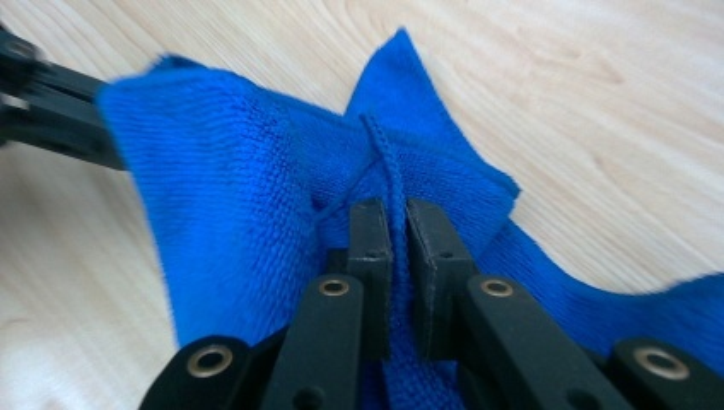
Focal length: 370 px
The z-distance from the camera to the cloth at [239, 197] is 96 mm.
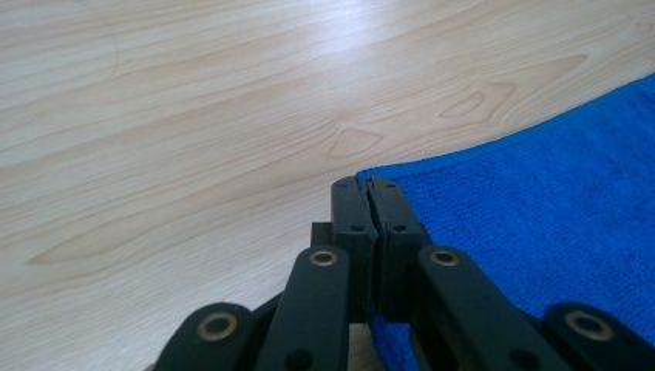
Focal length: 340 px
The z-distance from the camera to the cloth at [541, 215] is 158 mm.
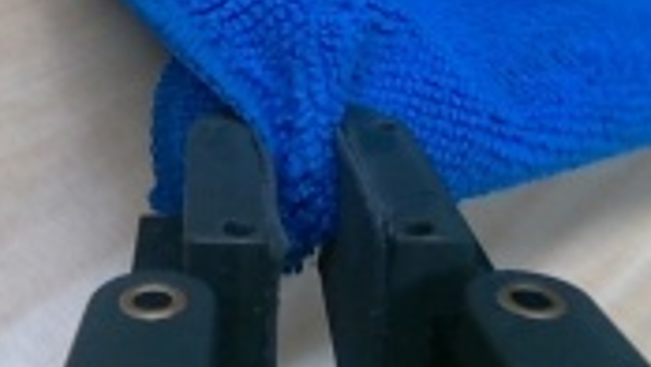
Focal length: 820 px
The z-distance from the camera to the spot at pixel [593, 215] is 160 mm.
